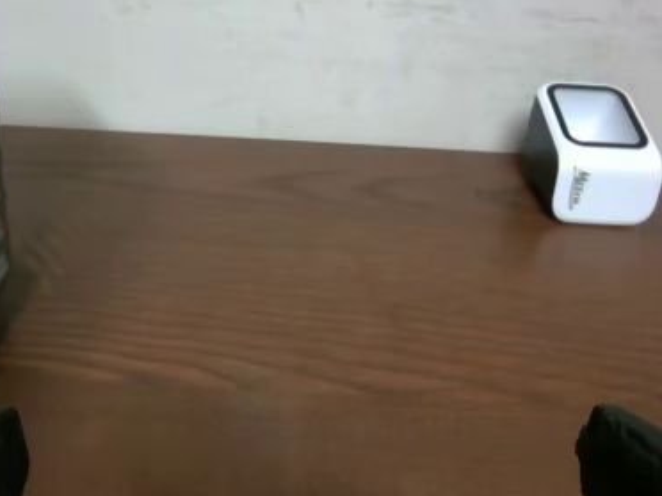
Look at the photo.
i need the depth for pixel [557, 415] Roughly 12.8 in.
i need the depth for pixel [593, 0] Roughly 21.6 in.
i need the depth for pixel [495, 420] Roughly 12.6 in.
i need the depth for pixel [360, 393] Roughly 12.9 in.
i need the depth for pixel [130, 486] Roughly 10.5 in.
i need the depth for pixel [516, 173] Roughly 23.0 in.
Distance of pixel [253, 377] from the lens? Roughly 13.0 in.
